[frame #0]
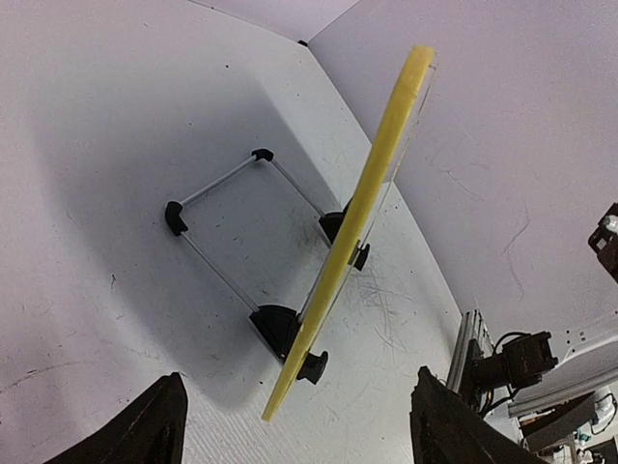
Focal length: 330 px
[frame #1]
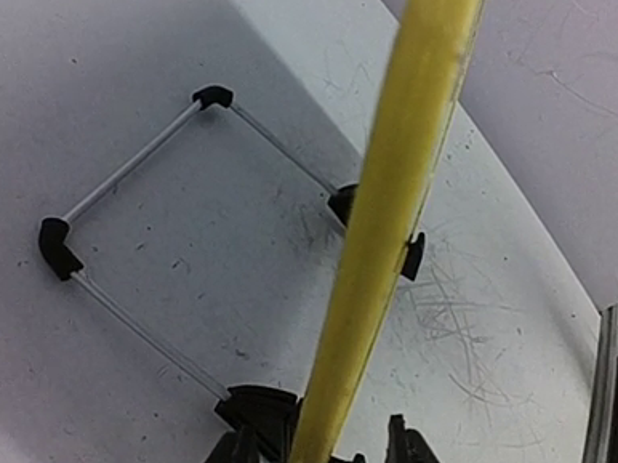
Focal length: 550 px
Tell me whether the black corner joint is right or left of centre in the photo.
Left

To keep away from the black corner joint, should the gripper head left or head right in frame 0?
Right

